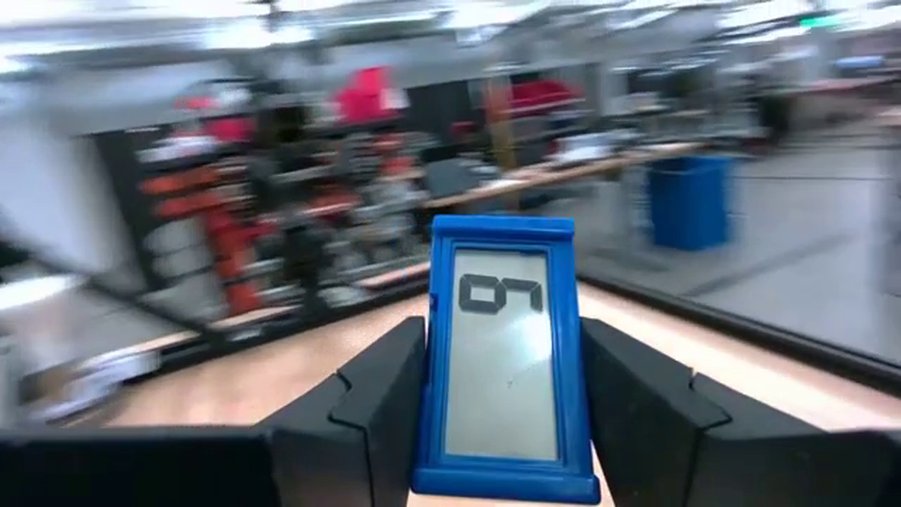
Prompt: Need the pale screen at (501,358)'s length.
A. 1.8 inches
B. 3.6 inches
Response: A

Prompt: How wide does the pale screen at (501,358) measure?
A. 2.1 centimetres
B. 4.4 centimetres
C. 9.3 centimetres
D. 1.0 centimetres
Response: A

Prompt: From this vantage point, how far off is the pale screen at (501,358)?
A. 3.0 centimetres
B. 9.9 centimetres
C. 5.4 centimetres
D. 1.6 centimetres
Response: B

